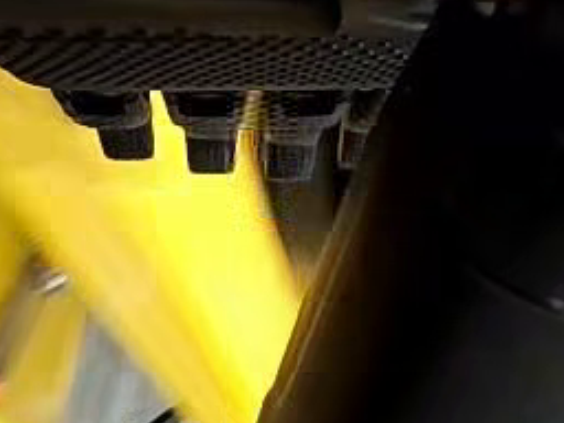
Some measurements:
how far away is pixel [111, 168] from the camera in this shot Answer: 209 millimeters
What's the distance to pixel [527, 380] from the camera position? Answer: 63 millimeters
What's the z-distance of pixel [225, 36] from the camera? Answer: 73 millimeters
